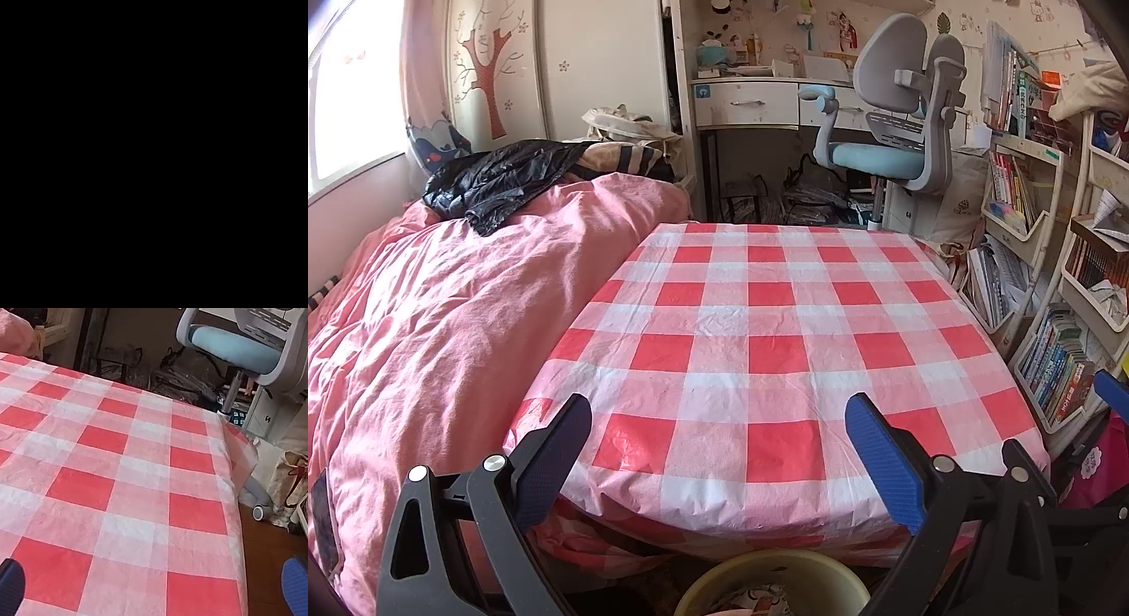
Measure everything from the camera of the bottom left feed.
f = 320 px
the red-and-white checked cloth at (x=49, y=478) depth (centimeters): 29
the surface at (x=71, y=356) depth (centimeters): 138
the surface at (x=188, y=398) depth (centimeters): 158
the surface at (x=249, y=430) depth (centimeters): 137
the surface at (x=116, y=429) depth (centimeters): 42
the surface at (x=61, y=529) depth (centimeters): 24
